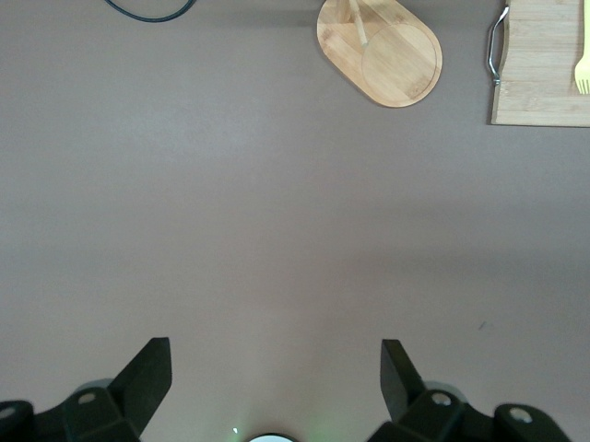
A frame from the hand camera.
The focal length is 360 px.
Estimate depth: the spot at pixel [132, 377]. Use cm. Digits only.
11.9

What depth does the camera see the spot at pixel [385, 424] at, in cm? Digits only.
8.8

What's the length of the vector from the spot at pixel [134, 17] to the spot at pixel [568, 407], in cm? Digits only.
104.0

Work out how far the spot at pixel [464, 313] is from the camera's viewpoint. Use cm. Digits only.
64.6

Q: distance between the spot at pixel [385, 424] and the spot at pixel [464, 313], in cm? Digits only.
63.4

which of the spot at pixel [134, 17] and the spot at pixel [45, 288] does the camera see from farther away
spot at pixel [45, 288]

depth of the spot at pixel [433, 341]
Use cm. Digits only.
65.7

depth of the spot at pixel [568, 407]
Use cm. Digits only.
66.8

